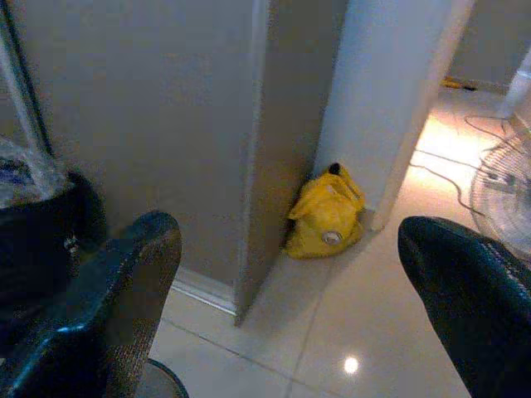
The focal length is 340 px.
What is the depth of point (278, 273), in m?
1.052
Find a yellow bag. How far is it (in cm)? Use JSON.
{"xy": [325, 213], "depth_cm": 100.4}
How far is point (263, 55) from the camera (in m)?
0.541
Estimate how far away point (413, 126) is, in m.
1.006
